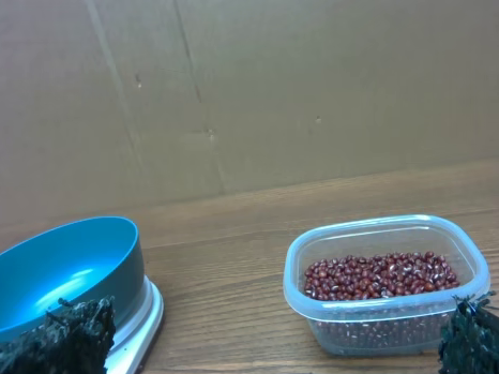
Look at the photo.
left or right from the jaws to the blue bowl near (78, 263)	Left.
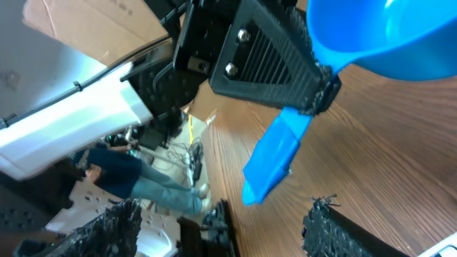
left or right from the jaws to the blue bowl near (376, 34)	Right.
